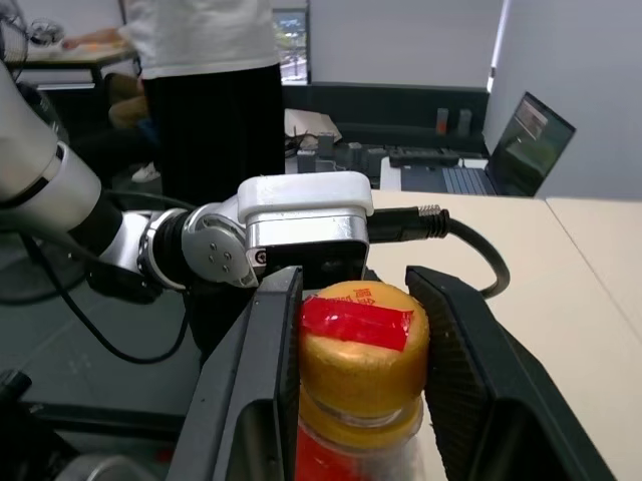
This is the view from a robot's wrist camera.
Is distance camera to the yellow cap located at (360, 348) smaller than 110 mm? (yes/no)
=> Yes.
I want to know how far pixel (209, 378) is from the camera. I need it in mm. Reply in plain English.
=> I'd say 64 mm.
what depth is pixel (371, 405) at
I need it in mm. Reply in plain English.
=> Looks like 78 mm.
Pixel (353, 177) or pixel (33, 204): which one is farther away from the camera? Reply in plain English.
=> Pixel (33, 204) is the more distant one.
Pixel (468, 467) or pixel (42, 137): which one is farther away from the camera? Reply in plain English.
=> My answer is pixel (42, 137).
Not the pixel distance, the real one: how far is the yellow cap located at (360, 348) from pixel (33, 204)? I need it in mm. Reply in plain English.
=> That's roughly 257 mm.
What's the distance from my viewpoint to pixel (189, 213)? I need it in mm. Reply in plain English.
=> Roughly 293 mm.
